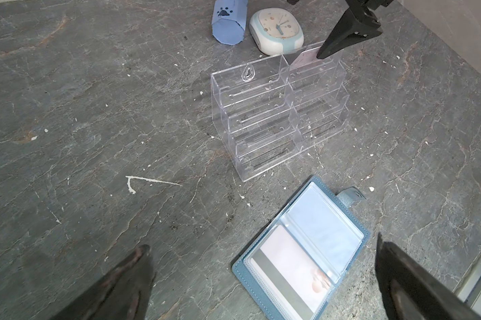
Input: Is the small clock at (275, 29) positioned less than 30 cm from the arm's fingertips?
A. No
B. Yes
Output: A.
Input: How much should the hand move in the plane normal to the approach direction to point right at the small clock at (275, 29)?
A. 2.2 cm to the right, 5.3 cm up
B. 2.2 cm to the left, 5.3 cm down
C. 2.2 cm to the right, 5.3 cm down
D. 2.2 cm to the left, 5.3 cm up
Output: A.
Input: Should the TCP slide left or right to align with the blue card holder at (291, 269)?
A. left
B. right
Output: B.
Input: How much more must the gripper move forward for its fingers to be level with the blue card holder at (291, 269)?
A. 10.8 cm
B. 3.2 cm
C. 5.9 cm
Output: A.
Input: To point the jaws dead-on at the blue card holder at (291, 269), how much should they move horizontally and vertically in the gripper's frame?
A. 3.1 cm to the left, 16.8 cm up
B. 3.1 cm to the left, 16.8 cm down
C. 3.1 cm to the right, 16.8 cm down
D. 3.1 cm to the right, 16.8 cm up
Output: C.
